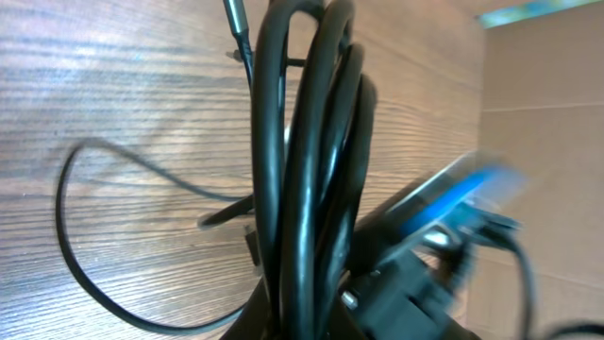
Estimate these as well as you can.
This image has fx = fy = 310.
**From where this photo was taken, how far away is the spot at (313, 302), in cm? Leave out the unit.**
6.6

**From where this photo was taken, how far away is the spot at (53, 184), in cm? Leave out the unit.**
22.5

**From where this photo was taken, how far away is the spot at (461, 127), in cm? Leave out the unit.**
71.5

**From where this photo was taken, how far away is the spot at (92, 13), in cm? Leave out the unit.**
23.5

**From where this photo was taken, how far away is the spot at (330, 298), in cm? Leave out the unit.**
6.9

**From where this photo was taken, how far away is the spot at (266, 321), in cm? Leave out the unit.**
6.1

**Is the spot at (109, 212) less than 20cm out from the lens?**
No

